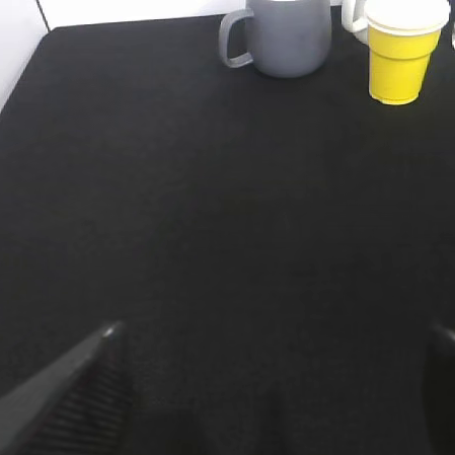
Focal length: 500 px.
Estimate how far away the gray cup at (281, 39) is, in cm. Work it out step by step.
Physical span ≈ 11.3 cm
Opposite edges: (218, 39), (331, 39)
Span in the image = 331 − 218 = 113 px
Depth = focal length × physical span ÷ span in the image = 500 × 11.3 ÷ 113 = 50.0 cm
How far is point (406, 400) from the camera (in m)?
0.278
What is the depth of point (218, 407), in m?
0.282
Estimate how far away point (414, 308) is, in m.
0.317
